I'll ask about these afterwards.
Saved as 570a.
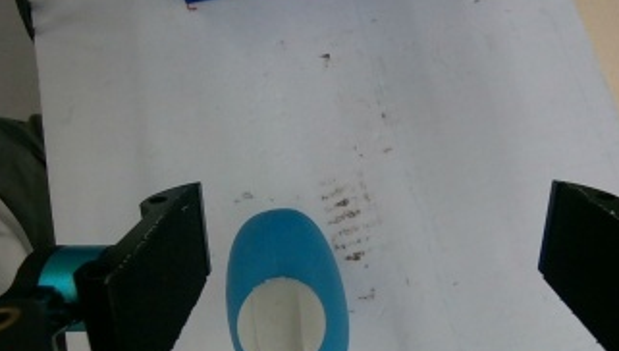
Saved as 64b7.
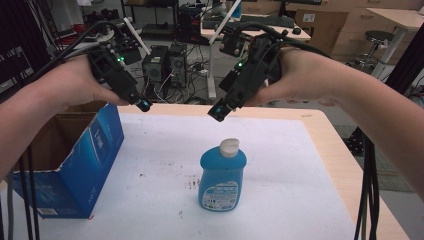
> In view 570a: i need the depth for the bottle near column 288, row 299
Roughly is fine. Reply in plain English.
The depth is 16 centimeters.
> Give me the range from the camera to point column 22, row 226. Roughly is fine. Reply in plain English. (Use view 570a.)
Around 39 centimeters.
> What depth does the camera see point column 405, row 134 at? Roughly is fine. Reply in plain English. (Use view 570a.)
About 37 centimeters.
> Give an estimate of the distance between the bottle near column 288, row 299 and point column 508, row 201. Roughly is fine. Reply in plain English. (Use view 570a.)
26 centimeters or so.
